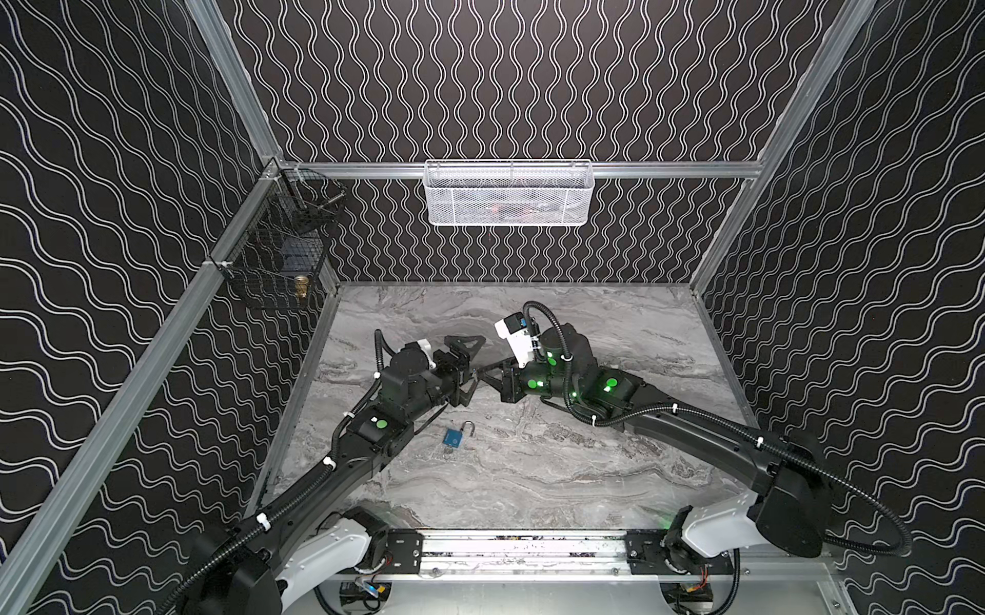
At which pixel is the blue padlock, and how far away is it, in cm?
(453, 438), 90.2 cm
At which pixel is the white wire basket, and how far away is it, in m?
(554, 197), 0.958 m
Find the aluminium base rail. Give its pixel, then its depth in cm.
(415, 555), 75.1 cm
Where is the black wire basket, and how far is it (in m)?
(275, 261), 0.945 m
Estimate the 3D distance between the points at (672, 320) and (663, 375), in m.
0.211
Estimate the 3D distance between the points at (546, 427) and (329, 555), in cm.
53.0
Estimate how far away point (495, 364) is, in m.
0.671
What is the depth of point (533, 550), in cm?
76.6
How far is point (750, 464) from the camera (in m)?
0.442
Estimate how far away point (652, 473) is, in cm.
86.2
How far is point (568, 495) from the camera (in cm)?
83.2
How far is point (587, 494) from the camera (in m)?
0.839
